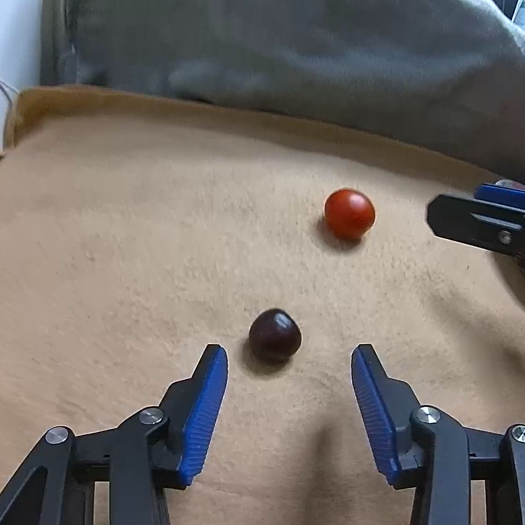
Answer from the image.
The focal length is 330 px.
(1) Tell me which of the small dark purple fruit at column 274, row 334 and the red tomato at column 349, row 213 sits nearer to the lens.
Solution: The small dark purple fruit
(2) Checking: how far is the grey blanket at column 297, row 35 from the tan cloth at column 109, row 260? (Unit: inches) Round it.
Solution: 8 inches
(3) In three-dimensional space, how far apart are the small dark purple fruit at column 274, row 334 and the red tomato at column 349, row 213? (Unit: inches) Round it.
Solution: 4 inches
